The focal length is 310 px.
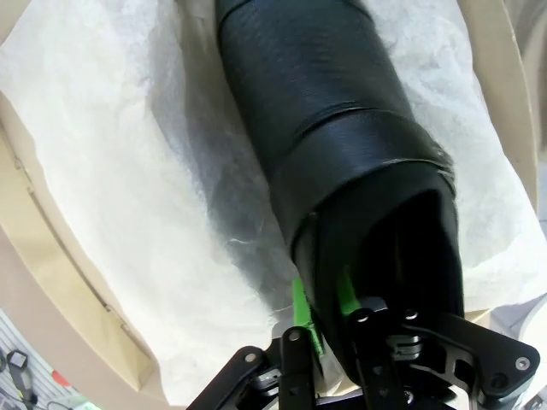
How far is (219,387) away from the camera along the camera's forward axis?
0.088 meters

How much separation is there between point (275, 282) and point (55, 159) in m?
0.162

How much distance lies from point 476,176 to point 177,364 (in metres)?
0.252

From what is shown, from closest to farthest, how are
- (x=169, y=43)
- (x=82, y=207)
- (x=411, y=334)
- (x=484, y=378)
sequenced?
(x=484, y=378) < (x=411, y=334) < (x=169, y=43) < (x=82, y=207)

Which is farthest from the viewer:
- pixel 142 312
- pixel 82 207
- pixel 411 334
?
pixel 142 312

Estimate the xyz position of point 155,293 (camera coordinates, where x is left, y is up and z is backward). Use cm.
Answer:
(8.1, -5.6, -19.3)

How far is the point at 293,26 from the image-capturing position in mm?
107

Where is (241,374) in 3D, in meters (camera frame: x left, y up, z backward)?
(0.011, -0.054, -0.093)

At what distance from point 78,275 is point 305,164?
10.94 inches

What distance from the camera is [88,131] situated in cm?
14.8

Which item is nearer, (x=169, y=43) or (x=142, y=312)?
(x=169, y=43)

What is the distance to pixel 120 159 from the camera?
0.147 metres

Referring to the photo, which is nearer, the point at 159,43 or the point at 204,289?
the point at 159,43

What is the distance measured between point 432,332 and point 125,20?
0.556 feet

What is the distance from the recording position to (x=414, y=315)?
0.322 ft

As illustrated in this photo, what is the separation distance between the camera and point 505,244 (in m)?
0.163

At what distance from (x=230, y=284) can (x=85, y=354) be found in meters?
0.316

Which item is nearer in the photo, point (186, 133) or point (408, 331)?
point (408, 331)

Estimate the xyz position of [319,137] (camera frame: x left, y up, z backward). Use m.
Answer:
(-0.014, 0.023, -0.097)

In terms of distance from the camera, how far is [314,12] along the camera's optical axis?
0.351ft

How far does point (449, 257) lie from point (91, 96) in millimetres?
179

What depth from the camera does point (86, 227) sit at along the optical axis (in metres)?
0.187

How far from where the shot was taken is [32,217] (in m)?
0.225
